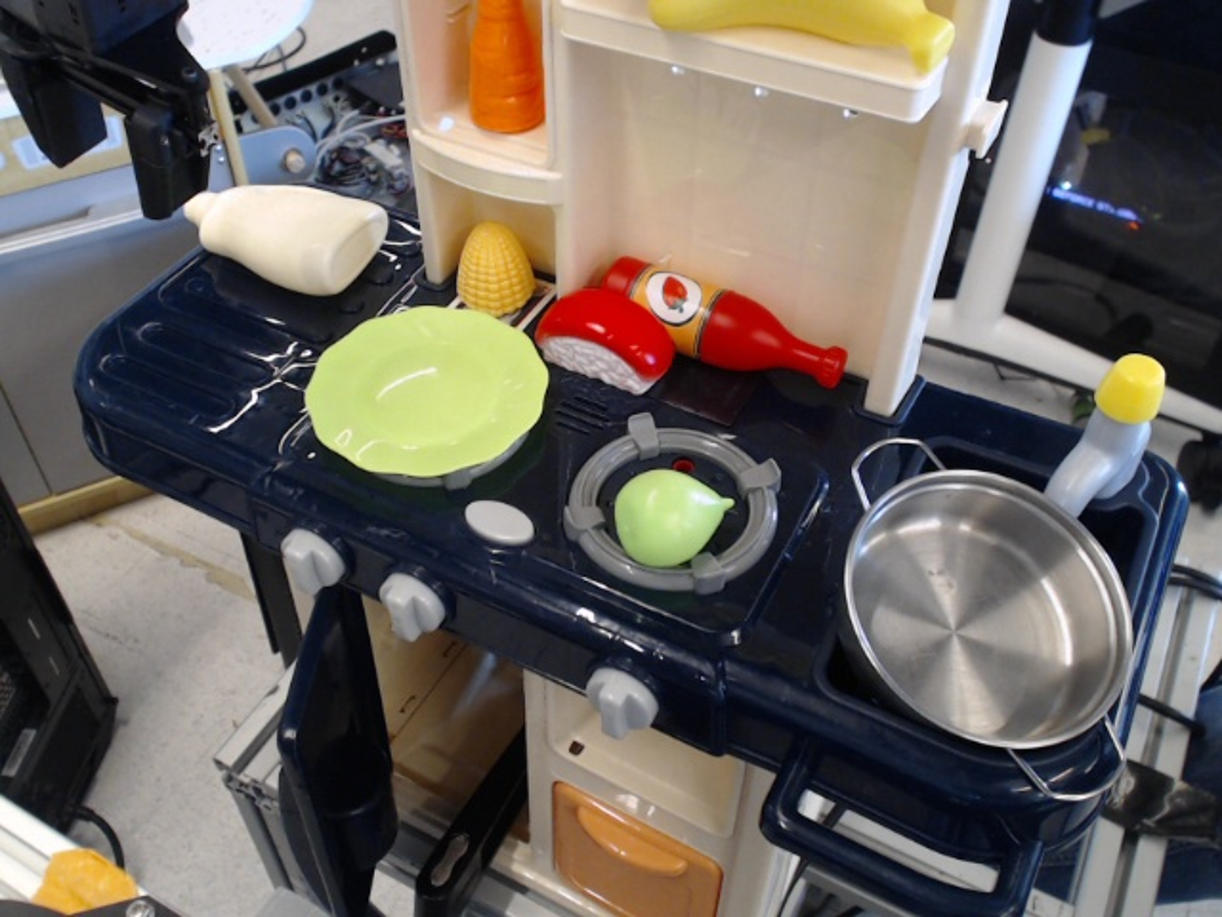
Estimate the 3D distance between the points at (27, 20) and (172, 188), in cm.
7.2
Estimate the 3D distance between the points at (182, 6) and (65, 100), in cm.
6.5
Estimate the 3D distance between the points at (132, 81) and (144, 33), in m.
0.019
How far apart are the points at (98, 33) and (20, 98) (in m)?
0.064
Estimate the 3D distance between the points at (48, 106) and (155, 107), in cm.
6.5
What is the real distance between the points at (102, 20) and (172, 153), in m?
0.048
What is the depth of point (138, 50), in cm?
40.3
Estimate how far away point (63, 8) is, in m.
0.390
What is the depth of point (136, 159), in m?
0.421
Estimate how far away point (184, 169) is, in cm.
44.2
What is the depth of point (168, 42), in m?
0.408
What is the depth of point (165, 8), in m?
0.415
